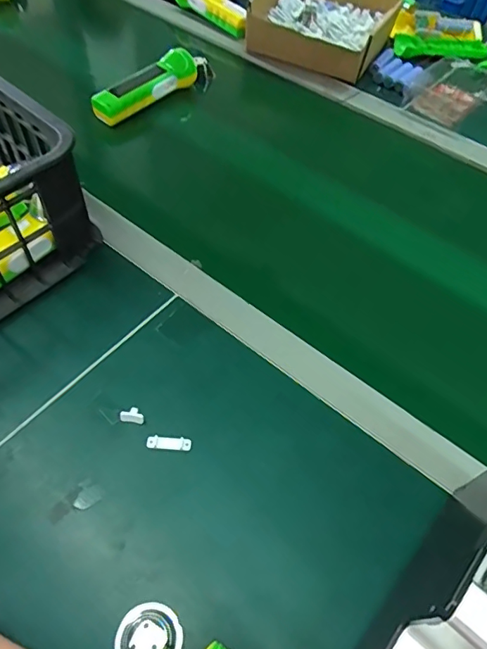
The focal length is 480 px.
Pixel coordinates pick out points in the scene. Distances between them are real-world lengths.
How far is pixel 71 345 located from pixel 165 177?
652 mm

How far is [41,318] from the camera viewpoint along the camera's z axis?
0.478m

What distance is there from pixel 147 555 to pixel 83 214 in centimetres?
32.6

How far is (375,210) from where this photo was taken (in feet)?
3.843

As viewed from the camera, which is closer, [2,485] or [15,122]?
[2,485]

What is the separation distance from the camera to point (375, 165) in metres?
1.099

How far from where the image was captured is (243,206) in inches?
47.71

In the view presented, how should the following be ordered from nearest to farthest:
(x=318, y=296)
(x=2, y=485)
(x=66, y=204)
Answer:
(x=2, y=485) → (x=66, y=204) → (x=318, y=296)

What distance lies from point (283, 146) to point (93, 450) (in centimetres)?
84.5

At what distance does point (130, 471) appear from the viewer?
0.399 m

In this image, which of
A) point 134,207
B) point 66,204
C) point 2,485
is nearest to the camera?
point 2,485

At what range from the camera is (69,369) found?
0.448m

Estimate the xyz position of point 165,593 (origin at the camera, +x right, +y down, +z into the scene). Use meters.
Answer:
(-0.057, 0.195, 0.350)

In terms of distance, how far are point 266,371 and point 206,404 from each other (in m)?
0.063

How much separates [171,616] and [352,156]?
3.247ft

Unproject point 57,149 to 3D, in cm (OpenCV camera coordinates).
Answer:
(-16.0, -15.0, 41.6)

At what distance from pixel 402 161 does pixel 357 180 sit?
0.355 ft

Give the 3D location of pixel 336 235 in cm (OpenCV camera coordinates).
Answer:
(23.7, -22.7, 123.4)

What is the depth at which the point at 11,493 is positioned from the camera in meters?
0.382

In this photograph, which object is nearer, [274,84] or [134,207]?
[274,84]

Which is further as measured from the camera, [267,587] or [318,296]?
[318,296]

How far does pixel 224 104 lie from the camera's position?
941mm

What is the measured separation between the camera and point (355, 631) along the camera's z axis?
340 mm
